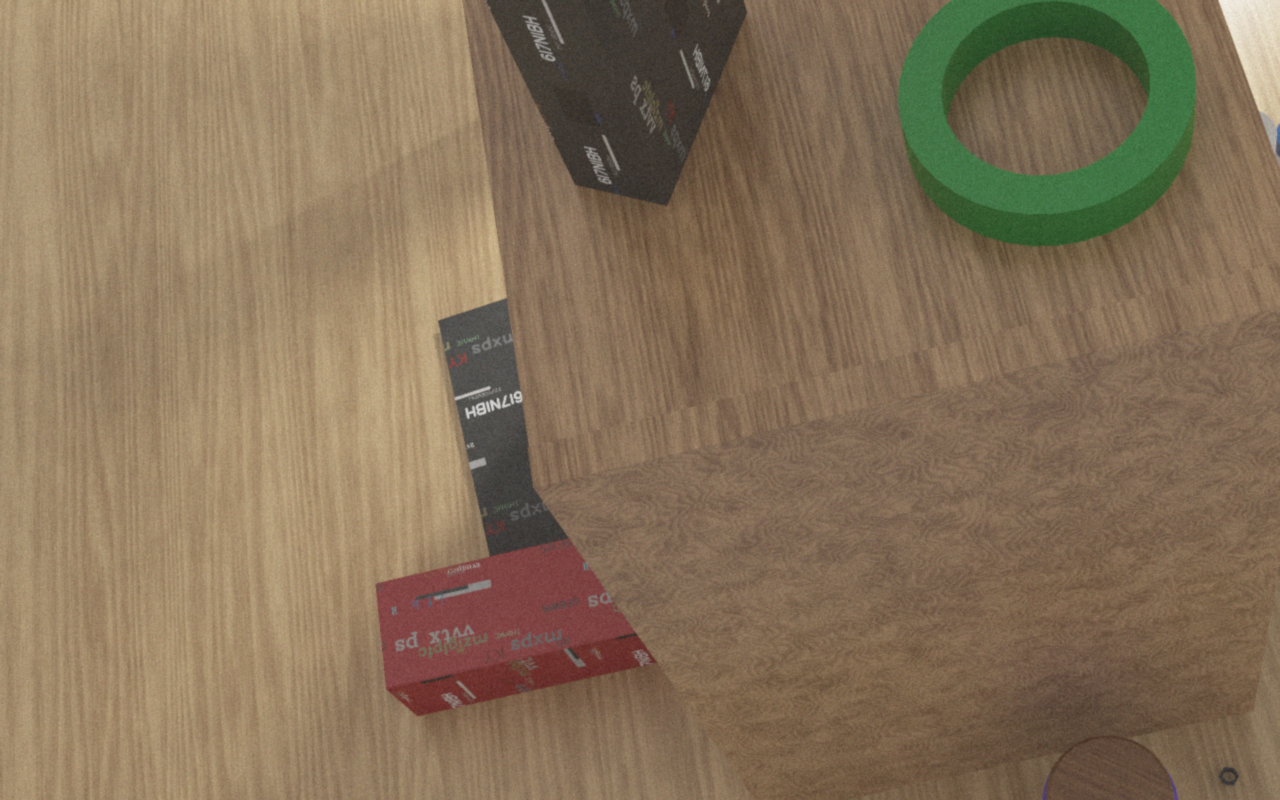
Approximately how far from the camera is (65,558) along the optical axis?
1406 mm

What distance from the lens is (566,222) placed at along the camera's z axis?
799 millimetres

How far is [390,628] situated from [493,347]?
8.90 inches

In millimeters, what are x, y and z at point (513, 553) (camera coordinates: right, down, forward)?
(-79, 96, 1263)

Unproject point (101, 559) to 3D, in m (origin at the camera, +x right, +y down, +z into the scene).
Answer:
(-0.372, 0.110, 1.399)

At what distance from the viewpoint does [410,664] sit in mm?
1247

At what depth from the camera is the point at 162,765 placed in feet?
4.34

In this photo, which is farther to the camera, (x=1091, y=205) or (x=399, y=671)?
(x=399, y=671)

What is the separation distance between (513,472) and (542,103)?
24.30 inches

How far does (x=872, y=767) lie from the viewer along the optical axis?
3.815 feet

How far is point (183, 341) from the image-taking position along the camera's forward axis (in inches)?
57.48

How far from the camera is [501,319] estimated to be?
1396 millimetres

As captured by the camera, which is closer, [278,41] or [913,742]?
[913,742]

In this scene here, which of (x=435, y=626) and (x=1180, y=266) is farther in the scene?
(x=435, y=626)

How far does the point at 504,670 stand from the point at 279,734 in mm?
173

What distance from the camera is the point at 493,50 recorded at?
33.17 inches

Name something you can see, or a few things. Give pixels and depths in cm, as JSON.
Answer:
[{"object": "box", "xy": [500, 629], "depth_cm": 124.3}]

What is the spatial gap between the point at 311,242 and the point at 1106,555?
73.9cm
